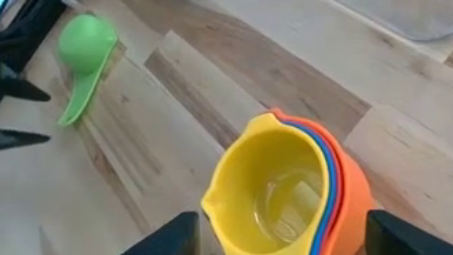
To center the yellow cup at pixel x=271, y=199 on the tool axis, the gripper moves 5 mm right and 66 mm down.
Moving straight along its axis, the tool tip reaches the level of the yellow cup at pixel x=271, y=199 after 149 mm.
